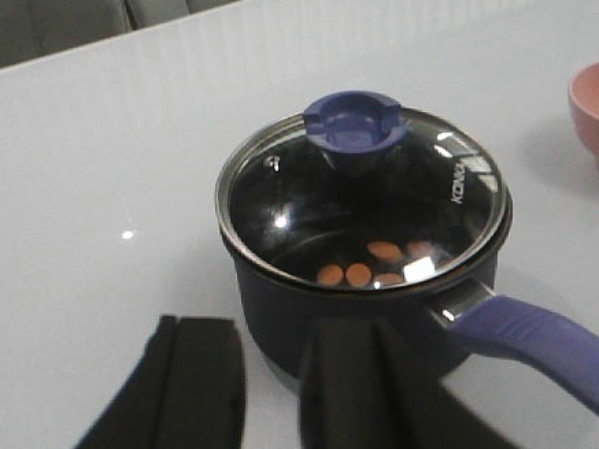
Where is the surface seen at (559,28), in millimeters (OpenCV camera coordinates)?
(296, -224, 778)

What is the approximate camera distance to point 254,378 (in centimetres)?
41.4

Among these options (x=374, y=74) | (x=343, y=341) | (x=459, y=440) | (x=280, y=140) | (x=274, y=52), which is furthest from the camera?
(x=274, y=52)

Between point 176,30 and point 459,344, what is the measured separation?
67.4cm

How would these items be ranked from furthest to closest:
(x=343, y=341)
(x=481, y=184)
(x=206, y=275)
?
(x=206, y=275), (x=481, y=184), (x=343, y=341)

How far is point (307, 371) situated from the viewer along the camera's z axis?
11.0 centimetres

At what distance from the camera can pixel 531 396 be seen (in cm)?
38.9

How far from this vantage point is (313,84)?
72.6 cm

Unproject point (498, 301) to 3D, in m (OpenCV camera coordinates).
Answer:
(0.098, 0.038, 0.338)

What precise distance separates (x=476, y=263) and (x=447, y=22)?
54.4 cm

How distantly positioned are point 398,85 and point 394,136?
364 millimetres

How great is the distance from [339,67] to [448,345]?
0.45 m

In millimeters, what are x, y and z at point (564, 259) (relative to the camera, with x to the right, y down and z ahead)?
(183, 24, 478)

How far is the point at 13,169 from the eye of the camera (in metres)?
0.64

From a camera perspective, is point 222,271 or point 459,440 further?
point 222,271

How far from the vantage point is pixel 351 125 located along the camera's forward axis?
38.1 cm

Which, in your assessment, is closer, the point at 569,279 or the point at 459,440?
the point at 459,440

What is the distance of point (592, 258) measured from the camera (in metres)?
0.48

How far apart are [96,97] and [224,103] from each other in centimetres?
15.2

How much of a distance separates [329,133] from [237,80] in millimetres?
402

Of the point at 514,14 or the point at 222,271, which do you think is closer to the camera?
the point at 222,271

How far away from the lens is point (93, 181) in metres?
0.61

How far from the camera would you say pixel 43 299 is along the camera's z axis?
19.26 inches
